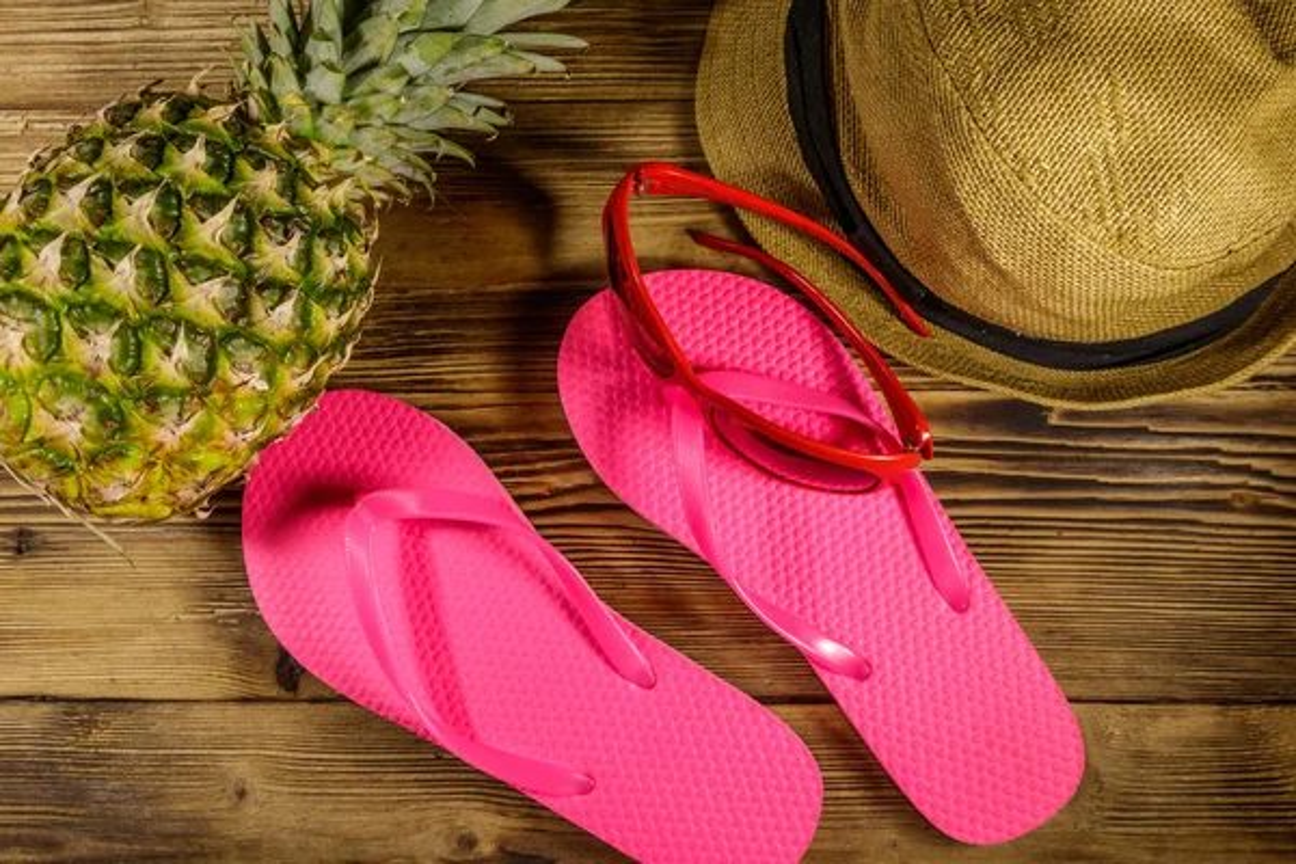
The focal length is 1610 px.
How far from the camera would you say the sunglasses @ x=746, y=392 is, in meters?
About 0.59 meters from the camera.

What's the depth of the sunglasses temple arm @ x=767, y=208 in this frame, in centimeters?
I'd say 55 centimeters.

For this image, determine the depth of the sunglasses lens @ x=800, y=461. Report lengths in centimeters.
Close to 60 centimeters.

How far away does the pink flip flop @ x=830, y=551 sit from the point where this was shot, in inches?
It's 24 inches away.

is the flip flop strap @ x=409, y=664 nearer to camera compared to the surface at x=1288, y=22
no

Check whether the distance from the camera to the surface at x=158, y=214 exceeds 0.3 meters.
yes

